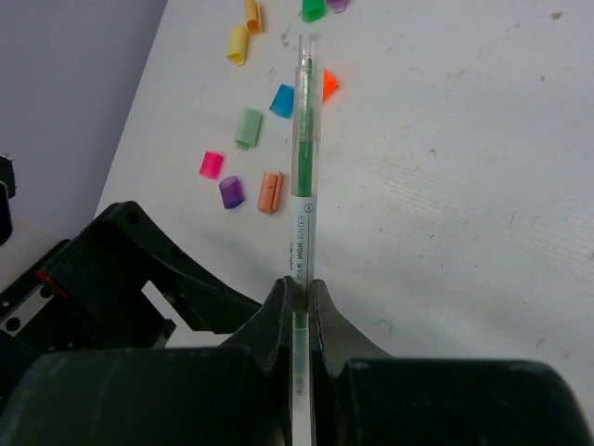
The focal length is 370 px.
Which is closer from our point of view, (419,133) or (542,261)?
(542,261)

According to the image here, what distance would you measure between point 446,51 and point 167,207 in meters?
0.383

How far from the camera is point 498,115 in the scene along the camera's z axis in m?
0.273

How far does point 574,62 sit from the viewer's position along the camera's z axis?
25.0 centimetres

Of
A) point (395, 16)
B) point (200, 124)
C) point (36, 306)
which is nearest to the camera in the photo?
point (36, 306)

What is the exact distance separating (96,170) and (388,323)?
576 millimetres

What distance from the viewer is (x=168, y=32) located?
0.571m

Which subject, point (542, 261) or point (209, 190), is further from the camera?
point (209, 190)

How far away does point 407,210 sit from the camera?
0.994 feet

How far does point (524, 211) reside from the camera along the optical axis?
254 millimetres

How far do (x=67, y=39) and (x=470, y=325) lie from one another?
25.75 inches

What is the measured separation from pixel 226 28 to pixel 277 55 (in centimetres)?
11.8

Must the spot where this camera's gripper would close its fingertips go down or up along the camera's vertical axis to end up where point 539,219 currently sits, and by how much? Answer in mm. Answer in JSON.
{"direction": "up", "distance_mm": 24}

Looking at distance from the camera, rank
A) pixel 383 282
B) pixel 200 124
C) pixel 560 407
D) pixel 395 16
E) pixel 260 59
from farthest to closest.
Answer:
pixel 200 124, pixel 260 59, pixel 395 16, pixel 383 282, pixel 560 407

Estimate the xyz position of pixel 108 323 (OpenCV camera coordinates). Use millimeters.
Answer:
(-109, 53, 201)

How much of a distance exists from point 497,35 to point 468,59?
25 millimetres

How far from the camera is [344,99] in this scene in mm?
357

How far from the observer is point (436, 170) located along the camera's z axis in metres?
0.294

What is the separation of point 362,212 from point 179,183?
0.278 meters

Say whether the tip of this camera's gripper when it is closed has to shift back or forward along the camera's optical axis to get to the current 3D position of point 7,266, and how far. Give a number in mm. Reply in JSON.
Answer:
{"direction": "forward", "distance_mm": 23}

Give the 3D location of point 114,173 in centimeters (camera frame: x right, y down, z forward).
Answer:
(-31.5, -9.2, 60.1)

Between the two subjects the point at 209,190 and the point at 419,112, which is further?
the point at 209,190

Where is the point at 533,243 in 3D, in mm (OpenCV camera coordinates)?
(157, 10, 248)

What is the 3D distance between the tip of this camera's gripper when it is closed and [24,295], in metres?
0.138

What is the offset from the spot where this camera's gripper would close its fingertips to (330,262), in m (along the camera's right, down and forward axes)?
(0.026, 0.013, 0.189)

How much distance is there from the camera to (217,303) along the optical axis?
0.721ft

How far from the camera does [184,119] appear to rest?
0.508m
